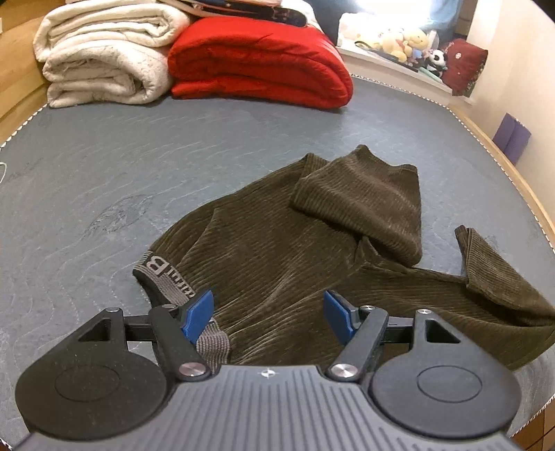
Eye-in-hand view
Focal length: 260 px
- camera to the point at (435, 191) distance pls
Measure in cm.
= 58.9
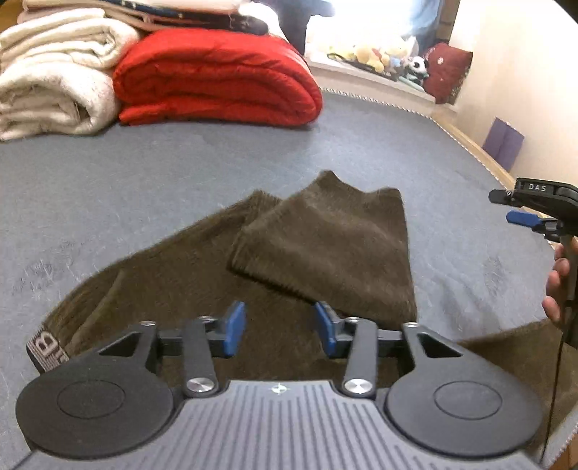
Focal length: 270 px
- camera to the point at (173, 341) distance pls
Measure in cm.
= 8.5
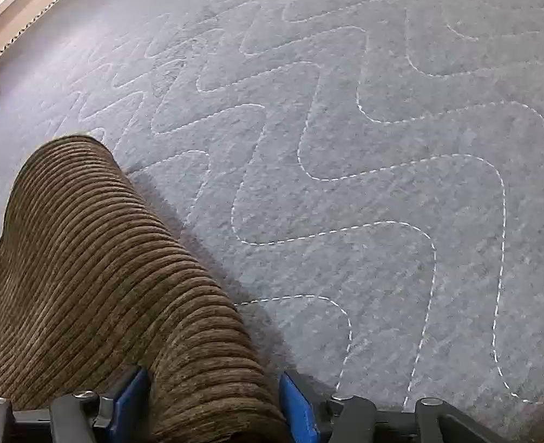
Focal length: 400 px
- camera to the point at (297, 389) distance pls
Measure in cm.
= 10.5
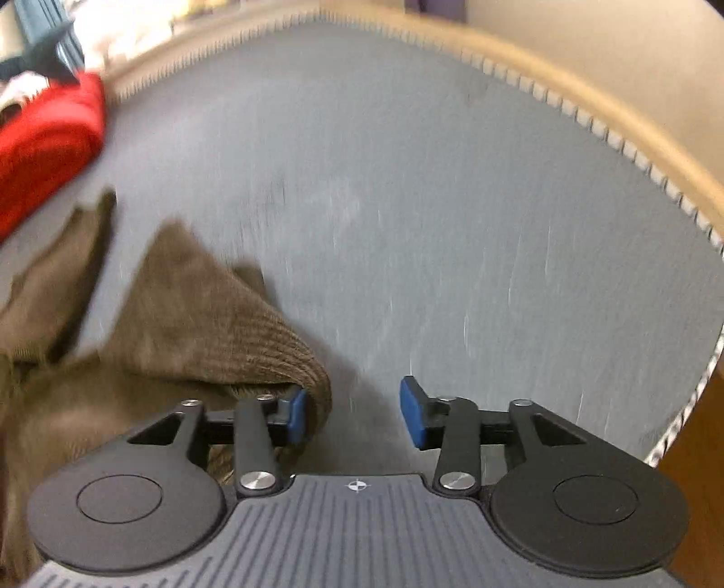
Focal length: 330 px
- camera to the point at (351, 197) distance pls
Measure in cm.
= 38.1
